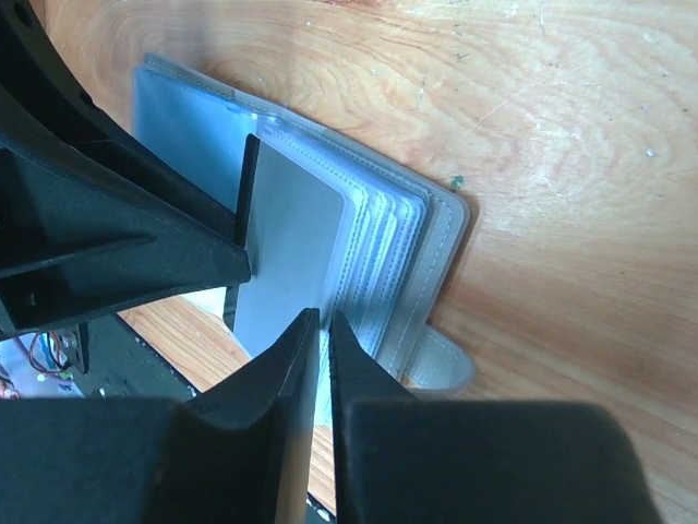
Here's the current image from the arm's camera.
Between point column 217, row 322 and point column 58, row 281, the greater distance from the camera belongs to point column 217, row 322.
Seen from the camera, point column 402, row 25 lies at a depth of 129 millimetres.
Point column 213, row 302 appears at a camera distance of 208 millimetres.
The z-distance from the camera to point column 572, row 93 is 105 millimetres.
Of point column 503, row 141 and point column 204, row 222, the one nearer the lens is point column 503, row 141.
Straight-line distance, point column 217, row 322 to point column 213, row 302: 31 millimetres.
